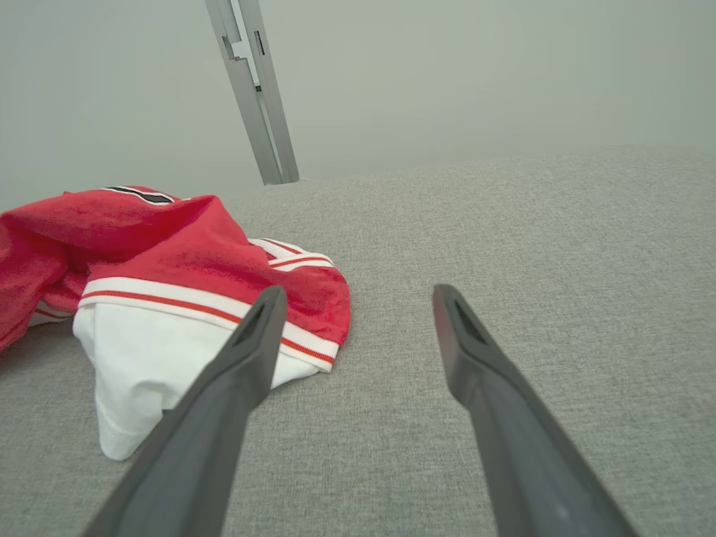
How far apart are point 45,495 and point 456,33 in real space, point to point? 722 millimeters
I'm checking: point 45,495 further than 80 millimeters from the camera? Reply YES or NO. YES
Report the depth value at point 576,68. 624 millimeters
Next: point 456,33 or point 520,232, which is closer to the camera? point 520,232
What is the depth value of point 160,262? 213 millimeters
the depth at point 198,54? 606 millimeters
